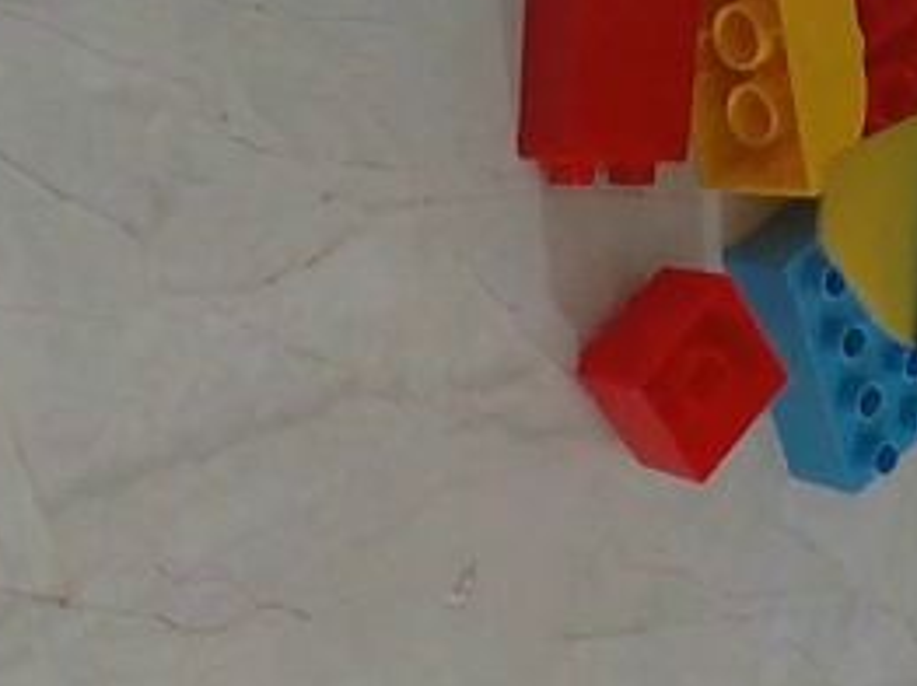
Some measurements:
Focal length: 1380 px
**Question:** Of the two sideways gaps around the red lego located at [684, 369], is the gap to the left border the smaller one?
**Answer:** No.

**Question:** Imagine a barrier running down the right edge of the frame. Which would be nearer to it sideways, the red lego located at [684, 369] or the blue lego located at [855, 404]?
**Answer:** The blue lego.

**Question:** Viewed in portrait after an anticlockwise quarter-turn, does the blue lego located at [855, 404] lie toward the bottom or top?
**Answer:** Top.

